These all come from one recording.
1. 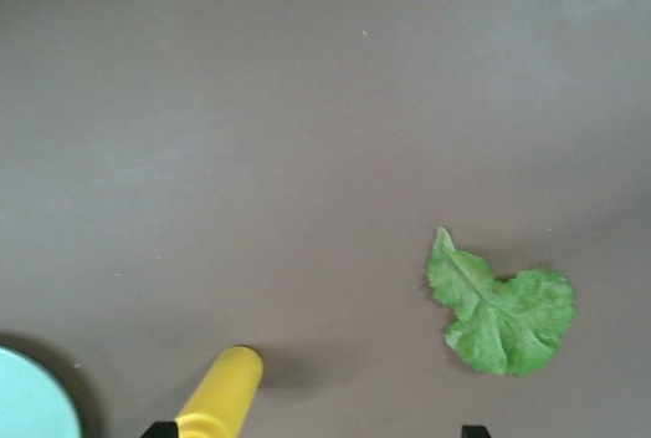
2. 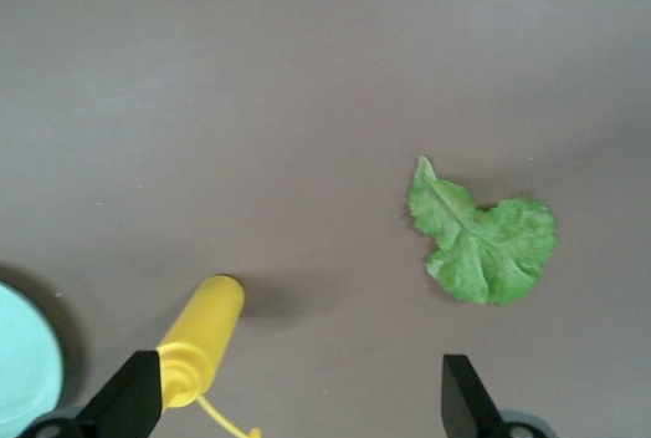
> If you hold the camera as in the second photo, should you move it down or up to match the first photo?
Up.
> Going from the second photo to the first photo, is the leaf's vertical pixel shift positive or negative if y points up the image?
Negative.
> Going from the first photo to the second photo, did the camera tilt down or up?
Down.
